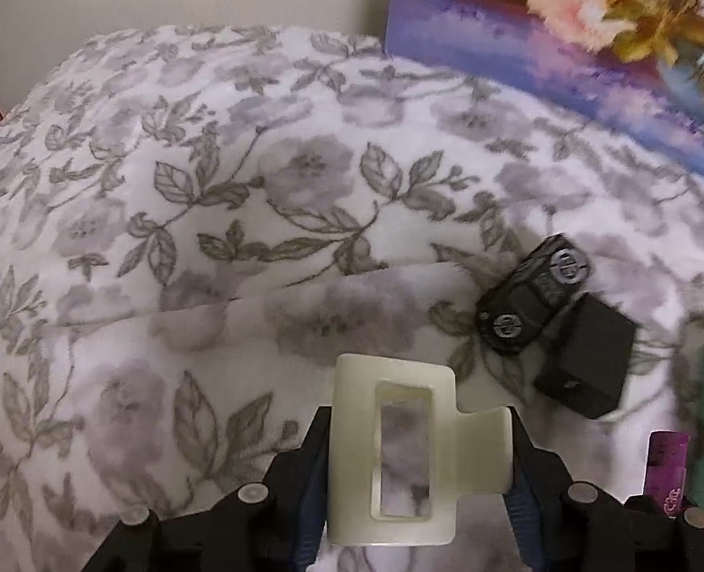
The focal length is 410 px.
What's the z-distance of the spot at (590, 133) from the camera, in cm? 27.5 centimetres
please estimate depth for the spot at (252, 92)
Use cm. 30.9 centimetres
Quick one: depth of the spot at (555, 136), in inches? 10.7 inches
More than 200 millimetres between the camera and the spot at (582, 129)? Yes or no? yes
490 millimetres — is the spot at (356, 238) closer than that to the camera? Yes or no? yes
